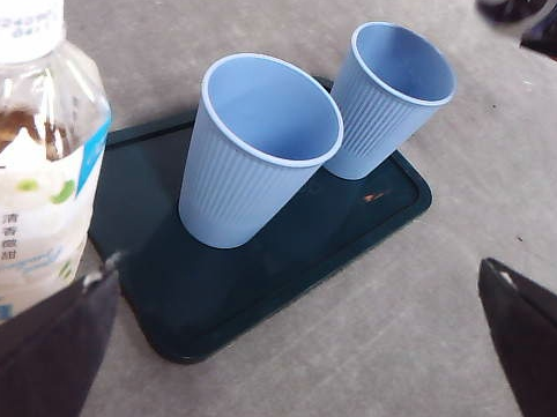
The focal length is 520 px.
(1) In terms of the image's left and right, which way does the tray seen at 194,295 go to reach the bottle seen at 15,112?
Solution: Left.
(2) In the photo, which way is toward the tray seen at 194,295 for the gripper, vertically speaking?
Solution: Down.
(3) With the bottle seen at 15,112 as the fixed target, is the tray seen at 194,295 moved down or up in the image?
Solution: Up.
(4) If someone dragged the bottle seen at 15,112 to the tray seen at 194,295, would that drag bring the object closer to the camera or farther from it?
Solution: Farther.
